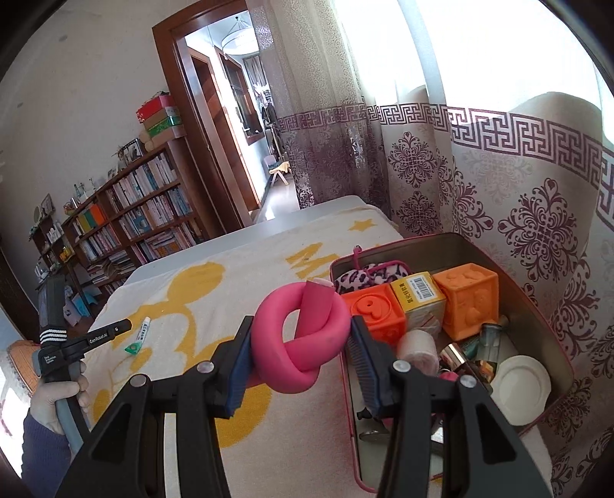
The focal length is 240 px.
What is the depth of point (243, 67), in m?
3.366
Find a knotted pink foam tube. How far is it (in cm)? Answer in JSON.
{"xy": [302, 337], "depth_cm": 10.1}
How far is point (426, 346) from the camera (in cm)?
16.0
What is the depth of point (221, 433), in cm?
18.0
